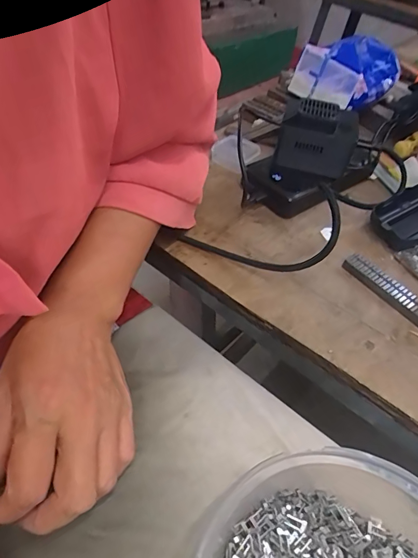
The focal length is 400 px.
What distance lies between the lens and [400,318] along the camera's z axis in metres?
0.325

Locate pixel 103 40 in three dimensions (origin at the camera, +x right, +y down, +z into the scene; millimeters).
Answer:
(-56, -128, 214)

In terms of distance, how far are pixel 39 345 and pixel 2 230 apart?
67 mm

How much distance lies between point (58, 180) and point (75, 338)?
93 mm

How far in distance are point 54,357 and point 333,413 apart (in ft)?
0.815

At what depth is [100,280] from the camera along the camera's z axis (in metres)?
0.270

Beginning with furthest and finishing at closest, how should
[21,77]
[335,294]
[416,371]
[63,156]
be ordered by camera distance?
[335,294] → [416,371] → [63,156] → [21,77]

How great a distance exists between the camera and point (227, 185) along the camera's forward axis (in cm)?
43.5

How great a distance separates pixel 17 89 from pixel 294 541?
0.241 metres

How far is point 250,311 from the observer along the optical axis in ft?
1.053

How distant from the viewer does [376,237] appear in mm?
394

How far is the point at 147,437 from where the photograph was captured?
0.266 metres

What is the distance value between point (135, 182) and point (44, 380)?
15.3 cm

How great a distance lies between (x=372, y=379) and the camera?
0.285 m

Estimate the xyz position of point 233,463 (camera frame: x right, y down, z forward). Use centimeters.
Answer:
(1.6, 11.7, 25.6)

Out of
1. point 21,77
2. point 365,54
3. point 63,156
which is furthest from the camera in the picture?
point 365,54

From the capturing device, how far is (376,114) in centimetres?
54.5

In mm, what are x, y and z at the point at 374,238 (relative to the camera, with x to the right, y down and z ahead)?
(163, -40, 394)

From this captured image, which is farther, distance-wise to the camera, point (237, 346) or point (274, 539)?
point (237, 346)

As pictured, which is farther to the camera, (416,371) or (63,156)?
(416,371)

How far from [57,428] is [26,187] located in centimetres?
12.1

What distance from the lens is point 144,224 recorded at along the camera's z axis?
0.299 metres

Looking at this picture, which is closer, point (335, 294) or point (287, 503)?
point (287, 503)
